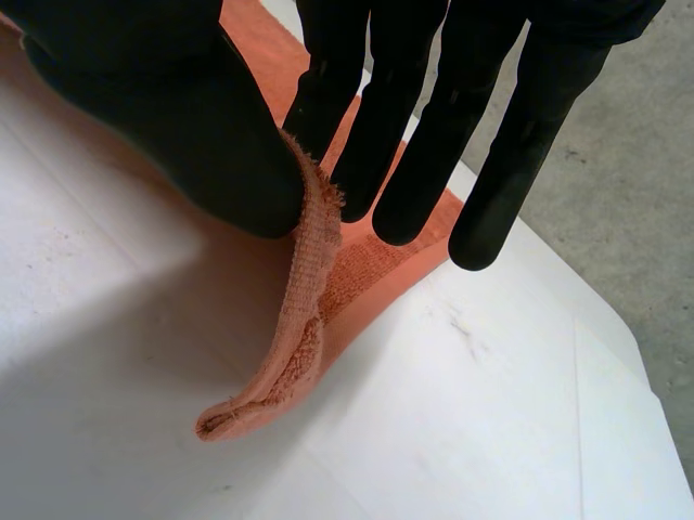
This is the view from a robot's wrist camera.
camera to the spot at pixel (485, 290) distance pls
about 356mm
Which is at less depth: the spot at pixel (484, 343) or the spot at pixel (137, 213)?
the spot at pixel (137, 213)
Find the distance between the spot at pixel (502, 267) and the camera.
about 423mm
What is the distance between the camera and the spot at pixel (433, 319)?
about 277mm
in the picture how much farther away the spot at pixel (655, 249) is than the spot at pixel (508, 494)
about 350mm
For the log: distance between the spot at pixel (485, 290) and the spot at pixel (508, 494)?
about 174mm
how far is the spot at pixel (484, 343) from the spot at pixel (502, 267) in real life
about 150mm
